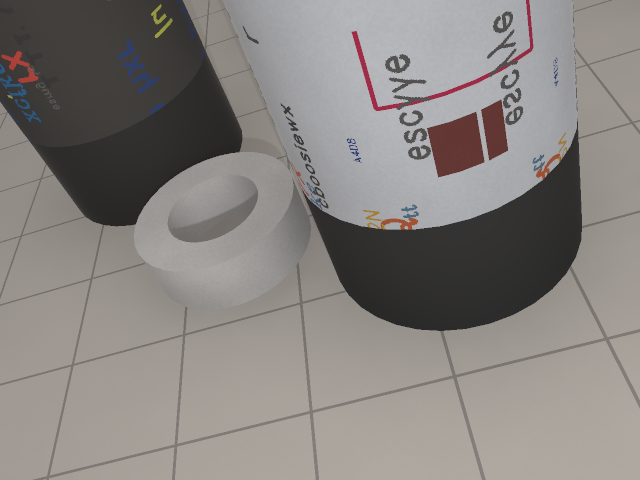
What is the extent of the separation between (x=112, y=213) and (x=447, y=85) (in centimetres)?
16.7

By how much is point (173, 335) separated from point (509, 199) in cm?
11.5

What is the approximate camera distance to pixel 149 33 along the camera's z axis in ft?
0.740

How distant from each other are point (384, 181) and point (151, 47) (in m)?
0.116

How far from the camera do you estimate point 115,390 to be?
20.6 centimetres

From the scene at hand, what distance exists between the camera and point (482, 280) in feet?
0.561

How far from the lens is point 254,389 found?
0.626ft

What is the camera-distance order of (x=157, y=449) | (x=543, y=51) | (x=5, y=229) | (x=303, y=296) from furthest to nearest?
(x=5, y=229), (x=303, y=296), (x=157, y=449), (x=543, y=51)

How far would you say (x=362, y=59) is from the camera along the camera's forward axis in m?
0.129

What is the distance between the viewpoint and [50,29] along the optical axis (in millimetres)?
208

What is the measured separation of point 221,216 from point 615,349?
13.9 cm

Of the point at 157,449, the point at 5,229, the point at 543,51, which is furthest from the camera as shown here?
the point at 5,229

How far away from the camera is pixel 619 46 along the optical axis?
0.826 feet

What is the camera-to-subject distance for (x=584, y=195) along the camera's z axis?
0.205 meters

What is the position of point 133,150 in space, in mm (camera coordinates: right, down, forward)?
(-66, -32, 241)

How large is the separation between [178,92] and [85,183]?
0.161ft

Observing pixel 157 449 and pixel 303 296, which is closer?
pixel 157 449

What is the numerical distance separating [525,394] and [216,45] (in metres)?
0.255

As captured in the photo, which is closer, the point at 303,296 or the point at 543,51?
the point at 543,51

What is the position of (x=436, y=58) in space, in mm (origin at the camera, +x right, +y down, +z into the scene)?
(22, -34, 128)

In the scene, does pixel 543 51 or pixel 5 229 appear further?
pixel 5 229

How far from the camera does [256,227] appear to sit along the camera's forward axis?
8.27 inches

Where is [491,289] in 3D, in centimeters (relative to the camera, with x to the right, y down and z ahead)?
(4.4, 1.3, 17.4)
